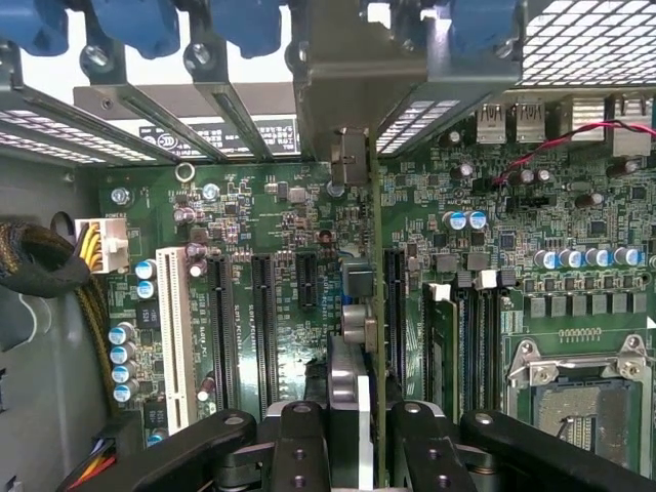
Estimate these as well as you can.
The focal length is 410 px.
Query: What's the distance from my viewpoint to the spot at pixel (x=214, y=137)? Measure in m. Just the number.
Result: 0.140
Query: Could you figure out which of the spot at pixel (x=151, y=147) and the spot at pixel (x=96, y=338) is farther away?
Result: spot at pixel (x=96, y=338)
Query: distance camera the spot at pixel (x=306, y=114)
Measure in m. Just the number.
Result: 0.109
Query: depth from camera for the spot at pixel (x=156, y=406)
Measure in m. Just the number.
Result: 0.192
Query: Give me the depth of the spot at pixel (x=435, y=210). Measure in m. Just the number.
Result: 0.194
